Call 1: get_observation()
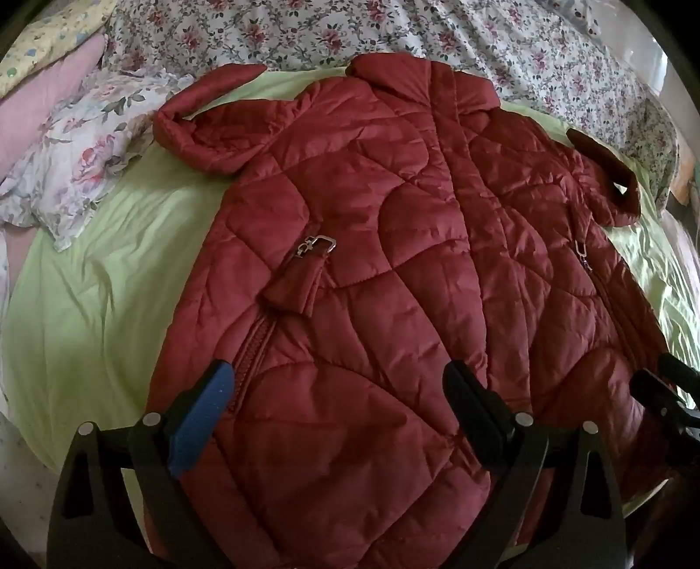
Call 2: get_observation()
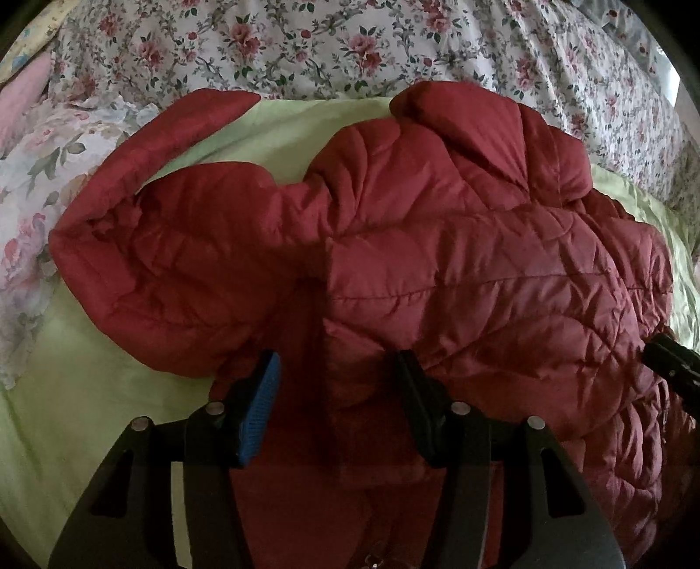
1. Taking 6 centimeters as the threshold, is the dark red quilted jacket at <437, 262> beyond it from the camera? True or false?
true
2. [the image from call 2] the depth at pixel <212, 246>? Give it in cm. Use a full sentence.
Pixel <212, 246> appears at a camera distance of 14.4 centimeters.
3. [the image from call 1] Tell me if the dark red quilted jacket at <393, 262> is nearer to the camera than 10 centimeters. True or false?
false
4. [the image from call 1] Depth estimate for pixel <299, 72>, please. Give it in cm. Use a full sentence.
From where the picture was taken, pixel <299, 72> is about 39.4 centimeters away.
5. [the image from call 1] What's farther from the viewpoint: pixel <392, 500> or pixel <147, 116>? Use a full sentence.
Of pixel <392, 500> and pixel <147, 116>, the more remote from the camera is pixel <147, 116>.
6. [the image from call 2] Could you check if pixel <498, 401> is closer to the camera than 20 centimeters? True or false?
true
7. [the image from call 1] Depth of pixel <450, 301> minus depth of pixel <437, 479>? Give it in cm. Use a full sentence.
The difference in camera distance, pixel <450, 301> minus pixel <437, 479>, is 5.6 centimeters.
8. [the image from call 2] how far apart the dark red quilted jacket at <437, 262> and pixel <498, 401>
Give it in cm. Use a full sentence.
The dark red quilted jacket at <437, 262> and pixel <498, 401> are 7.1 centimeters apart.
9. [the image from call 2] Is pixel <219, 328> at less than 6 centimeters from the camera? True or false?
false
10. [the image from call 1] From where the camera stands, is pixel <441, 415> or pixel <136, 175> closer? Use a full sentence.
Of pixel <441, 415> and pixel <136, 175>, the camera is closer to pixel <441, 415>.
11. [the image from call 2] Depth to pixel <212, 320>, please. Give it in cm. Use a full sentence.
The distance from the camera to pixel <212, 320> is 12.7 centimeters.
